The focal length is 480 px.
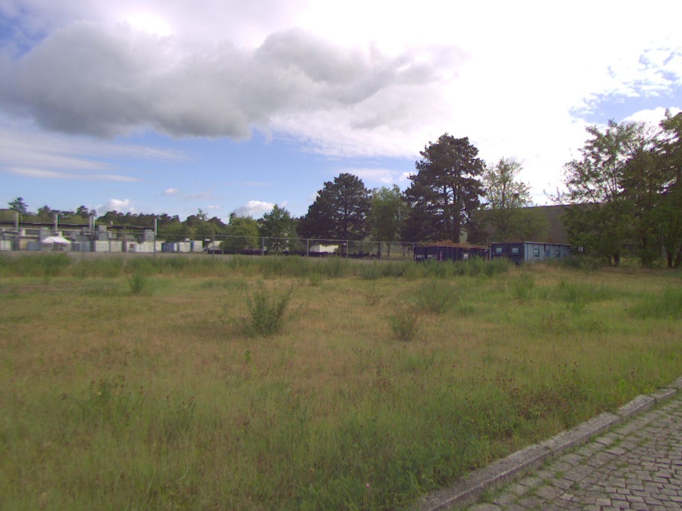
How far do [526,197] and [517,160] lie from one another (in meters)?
6.26

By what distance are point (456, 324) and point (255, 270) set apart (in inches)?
674

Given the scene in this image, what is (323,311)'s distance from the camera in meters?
10.6

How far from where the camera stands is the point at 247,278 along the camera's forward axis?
20.0 metres

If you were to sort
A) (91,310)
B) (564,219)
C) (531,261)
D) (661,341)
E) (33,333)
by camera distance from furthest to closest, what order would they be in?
(564,219)
(531,261)
(91,310)
(33,333)
(661,341)

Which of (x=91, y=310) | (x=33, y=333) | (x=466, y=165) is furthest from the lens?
(x=466, y=165)

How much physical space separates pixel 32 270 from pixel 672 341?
22.1 meters

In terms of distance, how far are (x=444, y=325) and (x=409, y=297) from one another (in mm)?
4451

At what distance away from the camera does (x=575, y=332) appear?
27.0 ft

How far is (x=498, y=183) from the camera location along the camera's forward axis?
6383cm

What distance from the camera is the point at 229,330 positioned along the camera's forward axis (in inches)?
337

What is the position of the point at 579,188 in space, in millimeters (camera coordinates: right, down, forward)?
(18065, -4887, 35233)

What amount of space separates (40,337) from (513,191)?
67.9m

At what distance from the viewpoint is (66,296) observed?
1280 cm

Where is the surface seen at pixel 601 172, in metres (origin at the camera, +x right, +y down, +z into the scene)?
(17.36, -5.29, 30.86)

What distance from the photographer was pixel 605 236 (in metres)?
29.9

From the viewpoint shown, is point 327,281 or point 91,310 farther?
point 327,281

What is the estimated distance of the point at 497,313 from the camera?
1003 cm

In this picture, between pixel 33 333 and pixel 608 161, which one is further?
pixel 608 161

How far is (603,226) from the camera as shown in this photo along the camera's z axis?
1176 inches

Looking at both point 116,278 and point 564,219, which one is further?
point 564,219

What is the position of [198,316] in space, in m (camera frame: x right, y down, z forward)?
(-2.74, 1.14, 9.40)

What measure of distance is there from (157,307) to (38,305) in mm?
2615
